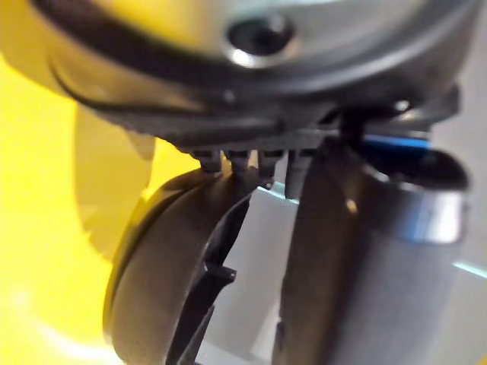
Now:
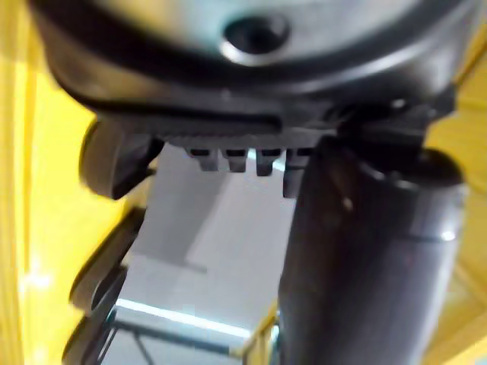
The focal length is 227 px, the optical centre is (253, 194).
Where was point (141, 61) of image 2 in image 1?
on the gripper
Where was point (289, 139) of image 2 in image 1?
on the gripper
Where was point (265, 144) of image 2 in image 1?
on the gripper
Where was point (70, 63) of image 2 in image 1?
on the gripper
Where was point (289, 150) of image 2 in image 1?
on the gripper
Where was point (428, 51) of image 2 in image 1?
moved
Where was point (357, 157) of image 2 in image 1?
on the gripper
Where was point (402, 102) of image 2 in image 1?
moved
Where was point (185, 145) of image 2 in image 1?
on the gripper
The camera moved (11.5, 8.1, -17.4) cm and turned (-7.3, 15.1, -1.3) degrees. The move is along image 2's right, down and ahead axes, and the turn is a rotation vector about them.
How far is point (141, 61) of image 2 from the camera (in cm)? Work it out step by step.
In image 1: it moves with the camera, so can't triangulate
Estimated depth: about 4.3 cm
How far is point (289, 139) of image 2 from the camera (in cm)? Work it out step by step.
In image 1: it moves with the camera, so can't triangulate
Estimated depth: about 6.9 cm
